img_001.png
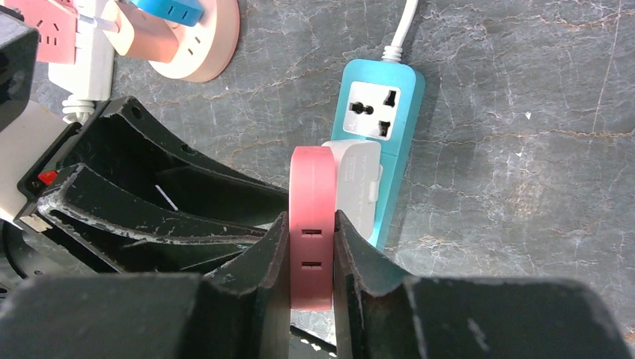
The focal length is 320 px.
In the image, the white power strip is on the left.
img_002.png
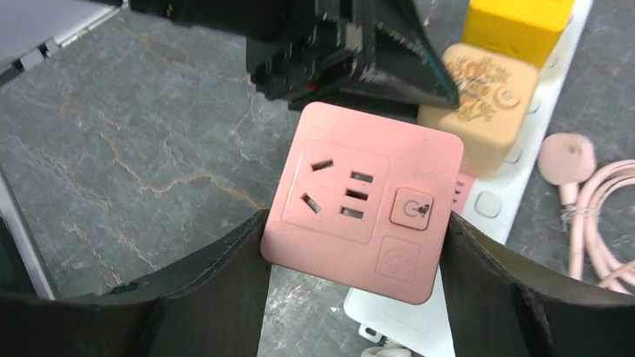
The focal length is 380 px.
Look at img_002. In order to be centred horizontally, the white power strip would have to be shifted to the left.
